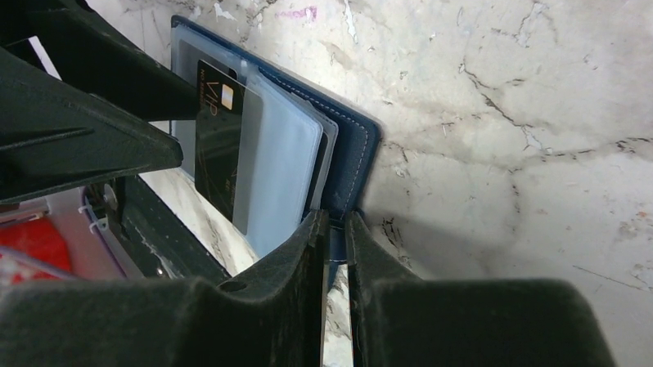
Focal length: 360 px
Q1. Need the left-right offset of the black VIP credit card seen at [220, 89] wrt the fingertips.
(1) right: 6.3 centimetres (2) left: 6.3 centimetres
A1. (2)

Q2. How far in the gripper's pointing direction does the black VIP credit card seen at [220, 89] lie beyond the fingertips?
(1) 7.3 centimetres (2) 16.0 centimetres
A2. (1)

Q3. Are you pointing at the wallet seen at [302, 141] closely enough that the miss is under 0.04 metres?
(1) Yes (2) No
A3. (1)

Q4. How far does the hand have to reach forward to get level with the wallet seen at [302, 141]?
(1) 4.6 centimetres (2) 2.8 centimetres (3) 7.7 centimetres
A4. (2)

